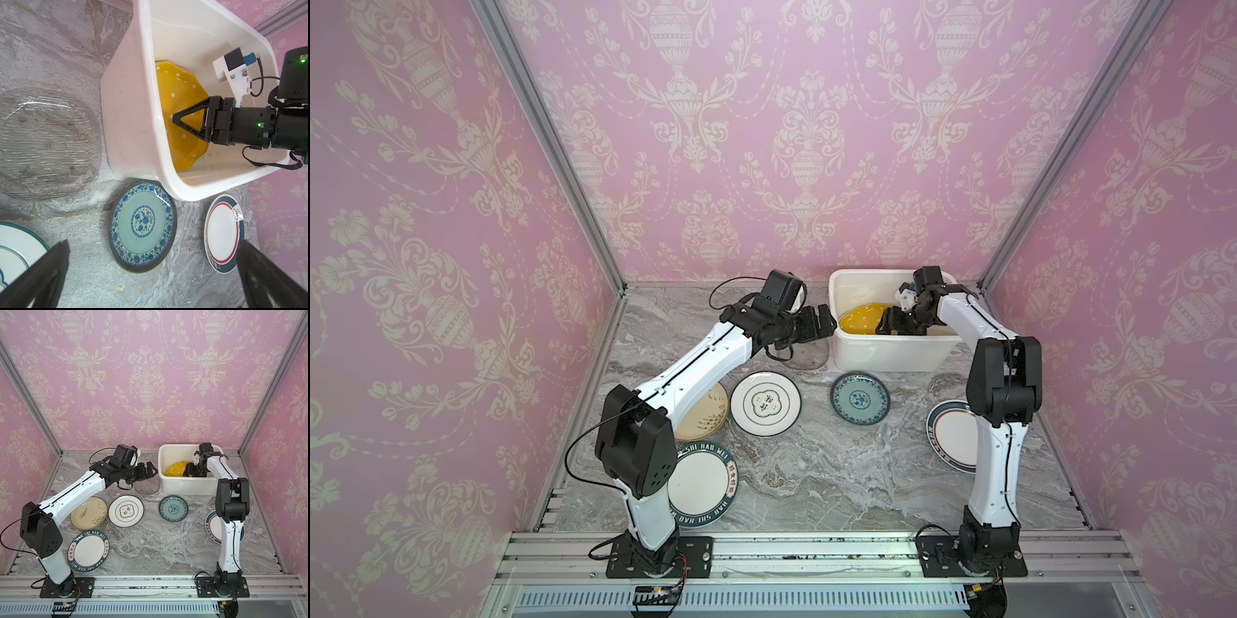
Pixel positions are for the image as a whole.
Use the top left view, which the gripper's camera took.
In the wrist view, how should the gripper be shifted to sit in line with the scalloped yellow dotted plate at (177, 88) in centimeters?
5.3 centimetres to the right, then 3.8 centimetres up
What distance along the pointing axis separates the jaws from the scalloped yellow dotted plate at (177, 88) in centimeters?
~30.0 centimetres
